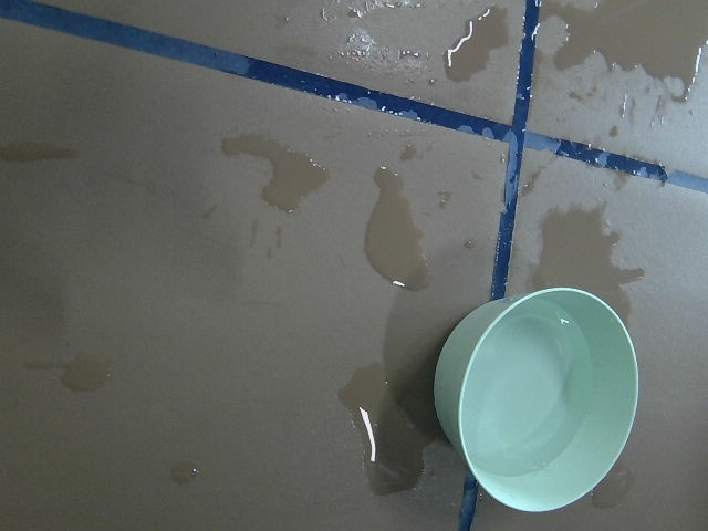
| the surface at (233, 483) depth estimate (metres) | 0.256 |
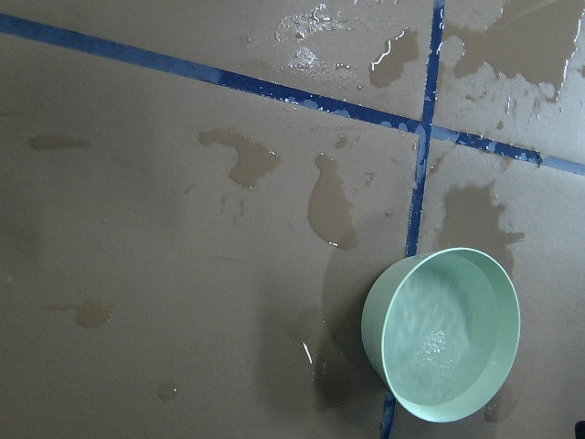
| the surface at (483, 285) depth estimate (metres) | 0.320 |
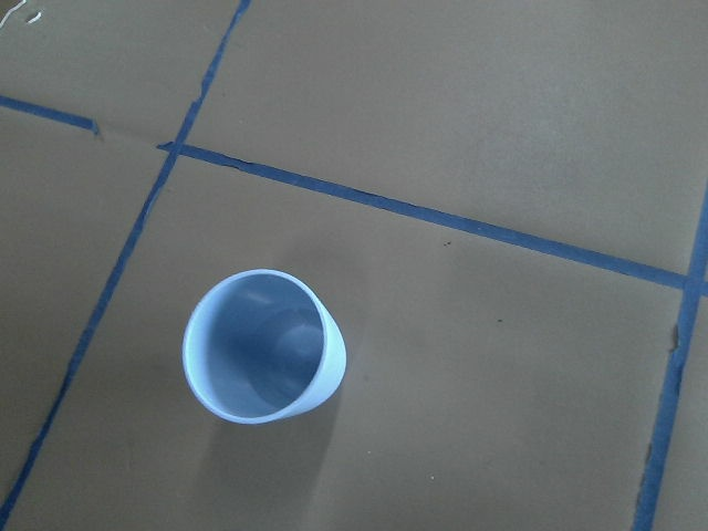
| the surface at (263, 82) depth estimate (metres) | 0.434 |
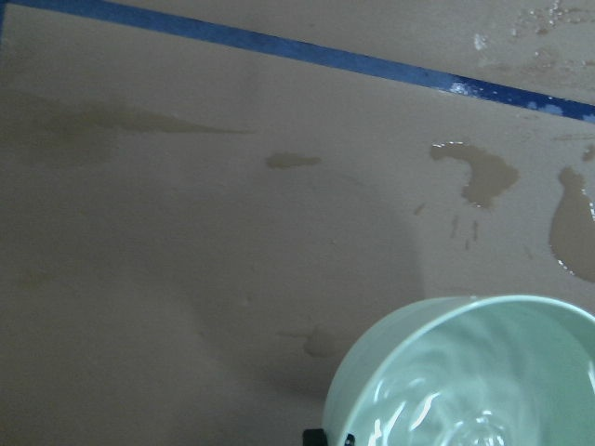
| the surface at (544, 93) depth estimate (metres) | 0.247 |
